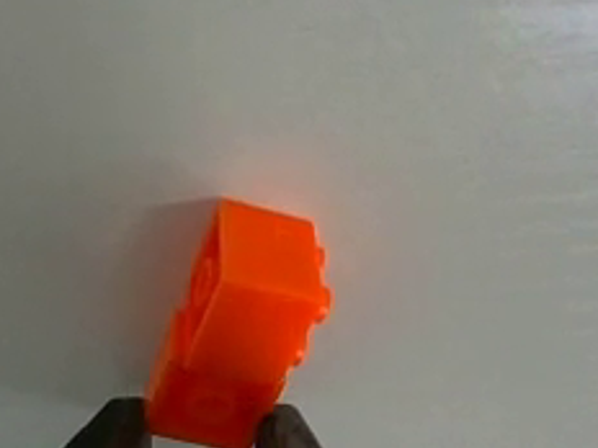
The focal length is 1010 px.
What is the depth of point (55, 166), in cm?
12.6
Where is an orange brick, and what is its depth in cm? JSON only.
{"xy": [246, 312], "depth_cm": 12.2}
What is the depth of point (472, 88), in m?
0.119
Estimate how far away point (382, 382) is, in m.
0.152
